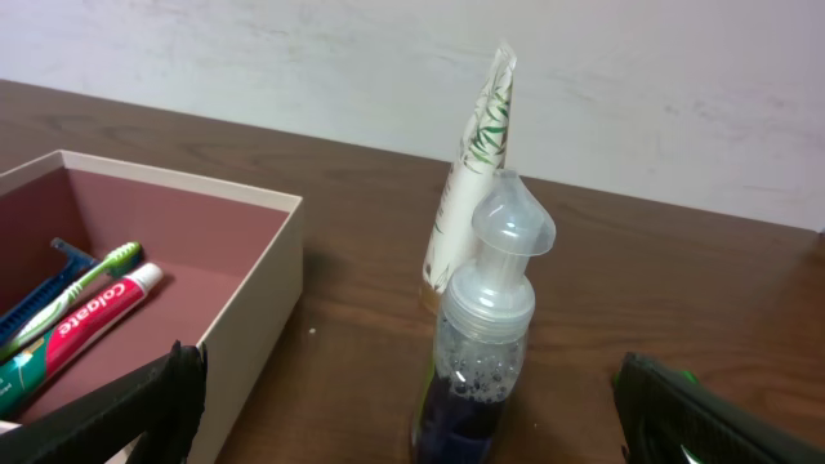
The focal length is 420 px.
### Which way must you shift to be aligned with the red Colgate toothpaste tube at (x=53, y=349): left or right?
To bring the tool in line with the red Colgate toothpaste tube at (x=53, y=349), nudge it left.

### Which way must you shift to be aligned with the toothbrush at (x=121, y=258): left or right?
To bring the tool in line with the toothbrush at (x=121, y=258), nudge it left.

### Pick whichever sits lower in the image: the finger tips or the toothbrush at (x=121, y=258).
The finger tips are lower in the image.

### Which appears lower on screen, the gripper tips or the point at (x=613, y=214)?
The gripper tips are lower in the photo.

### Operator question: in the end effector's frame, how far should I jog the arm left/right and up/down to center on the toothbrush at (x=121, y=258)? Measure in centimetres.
The in-plane displacement from the gripper axis to the toothbrush at (x=121, y=258) amounts to 21.6 cm to the left and 7.7 cm down.

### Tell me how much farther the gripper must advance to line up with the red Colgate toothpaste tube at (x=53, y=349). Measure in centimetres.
The remaining forward travel before the fingers are even with the red Colgate toothpaste tube at (x=53, y=349) is 12.3 cm.

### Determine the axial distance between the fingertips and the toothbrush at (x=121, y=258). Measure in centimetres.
The fingertips would draw level with the toothbrush at (x=121, y=258) after a forward move of 20.1 cm.

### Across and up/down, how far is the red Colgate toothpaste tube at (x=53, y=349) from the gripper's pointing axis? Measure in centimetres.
The sideways and vertical offset from the gripper's axis to the red Colgate toothpaste tube at (x=53, y=349) is 21.4 cm to the left and 9.7 cm down.

